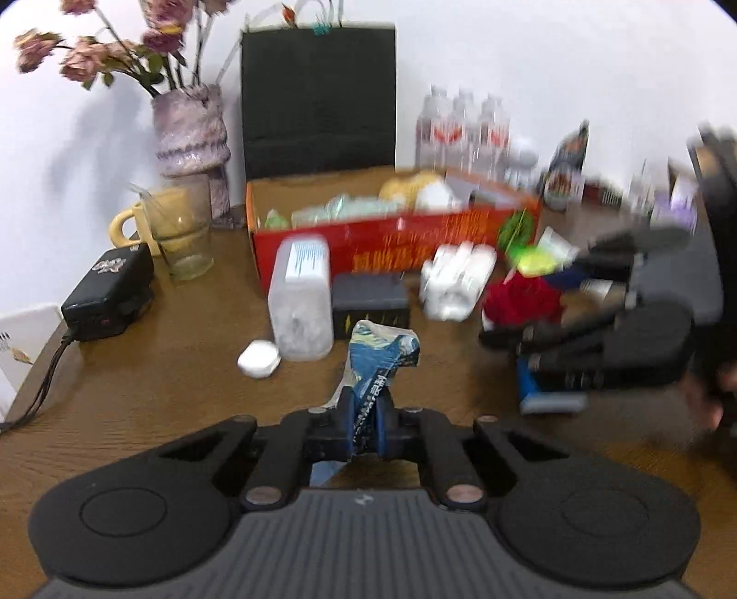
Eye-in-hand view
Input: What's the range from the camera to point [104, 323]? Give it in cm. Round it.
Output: 26cm
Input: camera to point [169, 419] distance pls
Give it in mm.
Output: 199mm
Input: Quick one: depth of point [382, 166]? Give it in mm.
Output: 559mm
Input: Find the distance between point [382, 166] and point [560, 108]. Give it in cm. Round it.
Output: 54cm
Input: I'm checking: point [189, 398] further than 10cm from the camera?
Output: yep
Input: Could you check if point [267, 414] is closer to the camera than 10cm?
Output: nope
